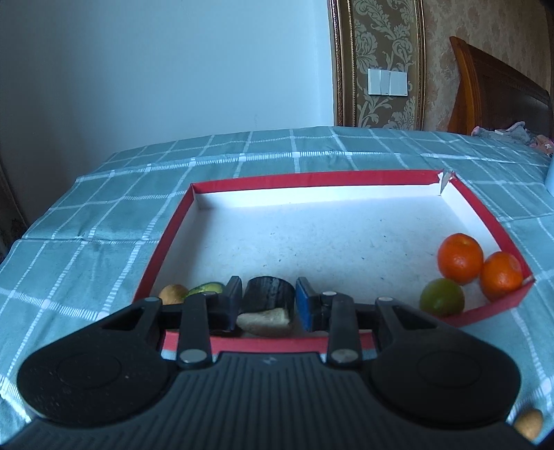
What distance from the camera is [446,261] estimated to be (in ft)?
0.56

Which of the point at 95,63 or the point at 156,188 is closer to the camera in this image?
the point at 156,188

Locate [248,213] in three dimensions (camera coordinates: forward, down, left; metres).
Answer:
(0.280, -0.007, 0.023)

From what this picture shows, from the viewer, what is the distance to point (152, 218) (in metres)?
0.30

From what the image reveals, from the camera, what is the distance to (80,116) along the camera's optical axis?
1.975 ft

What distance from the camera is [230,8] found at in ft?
1.82

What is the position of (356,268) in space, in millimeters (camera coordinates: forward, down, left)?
(205, 41, -73)

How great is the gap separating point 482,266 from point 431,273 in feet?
0.16

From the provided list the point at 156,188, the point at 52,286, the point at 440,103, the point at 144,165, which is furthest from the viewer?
the point at 440,103

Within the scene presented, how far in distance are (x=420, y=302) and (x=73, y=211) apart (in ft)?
1.55

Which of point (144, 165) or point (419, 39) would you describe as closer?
point (144, 165)

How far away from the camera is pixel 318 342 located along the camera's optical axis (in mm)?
126

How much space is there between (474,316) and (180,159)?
46.4 cm

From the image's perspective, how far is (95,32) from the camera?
1.568ft

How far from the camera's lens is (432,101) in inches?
32.78

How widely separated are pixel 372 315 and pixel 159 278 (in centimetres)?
16.2

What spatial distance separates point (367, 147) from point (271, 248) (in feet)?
1.04

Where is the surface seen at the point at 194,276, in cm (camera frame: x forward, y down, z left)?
(21.2, 4.8, 6.4)

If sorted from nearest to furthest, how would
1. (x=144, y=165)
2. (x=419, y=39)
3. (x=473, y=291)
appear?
(x=473, y=291)
(x=144, y=165)
(x=419, y=39)

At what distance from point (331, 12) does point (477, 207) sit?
672 millimetres

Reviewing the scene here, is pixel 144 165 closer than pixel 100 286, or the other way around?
pixel 100 286

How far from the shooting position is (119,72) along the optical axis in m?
0.58

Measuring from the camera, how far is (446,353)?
52 millimetres
